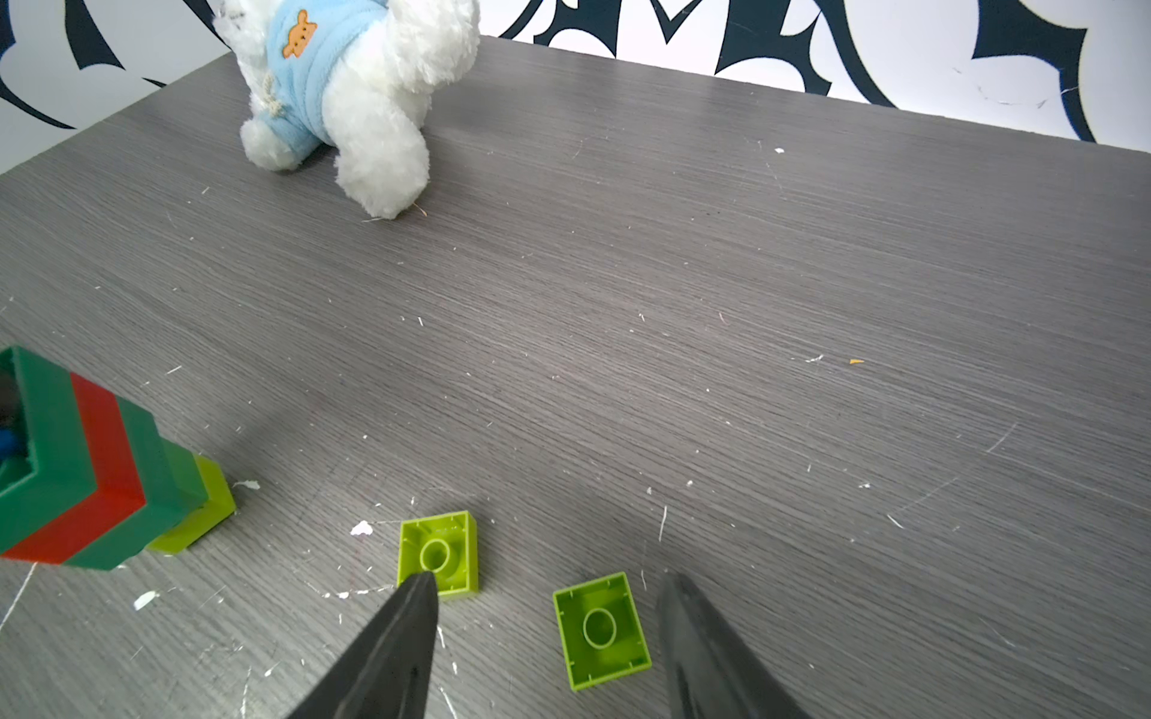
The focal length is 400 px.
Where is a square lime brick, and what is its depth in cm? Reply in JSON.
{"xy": [601, 633], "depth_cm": 16.0}
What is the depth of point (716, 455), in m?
0.21
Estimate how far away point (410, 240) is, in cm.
32.5
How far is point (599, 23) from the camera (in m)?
0.49
